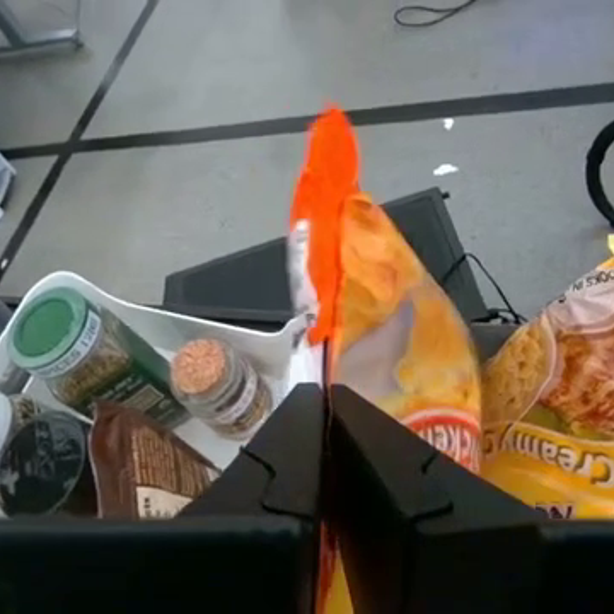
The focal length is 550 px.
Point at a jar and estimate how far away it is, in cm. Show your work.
Position in the image: (219, 386)
Edge pixels: (194, 416), (243, 358)
Size in the image = √((243 - 194)² + (416 - 358)²) = 76 px
Real size ≈ 3.8 cm
Distance = focal length · real size / size in the image = 550 · 3.8 / 76 = 27.5 cm
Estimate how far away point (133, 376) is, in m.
0.283
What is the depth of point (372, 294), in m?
0.112
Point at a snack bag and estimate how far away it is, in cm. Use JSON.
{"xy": [594, 432], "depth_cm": 15.8}
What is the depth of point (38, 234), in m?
1.974
